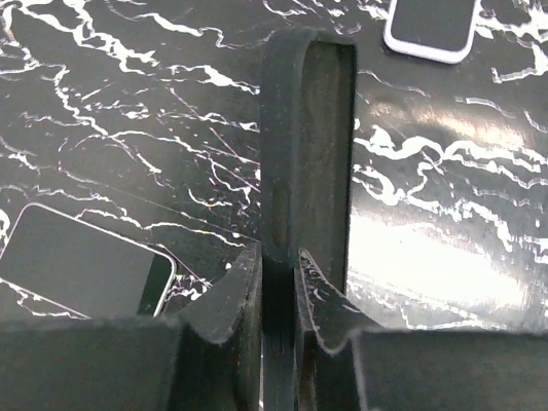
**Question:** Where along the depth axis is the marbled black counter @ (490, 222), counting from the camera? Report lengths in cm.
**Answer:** 33.1 cm

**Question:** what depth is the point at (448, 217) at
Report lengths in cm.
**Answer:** 33.4 cm

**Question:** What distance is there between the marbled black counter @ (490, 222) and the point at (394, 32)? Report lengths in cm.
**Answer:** 18.5 cm

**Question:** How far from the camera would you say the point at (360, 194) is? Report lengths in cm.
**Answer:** 34.2 cm

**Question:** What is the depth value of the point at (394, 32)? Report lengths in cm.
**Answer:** 34.9 cm

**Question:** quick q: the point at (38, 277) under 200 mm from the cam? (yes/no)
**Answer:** no

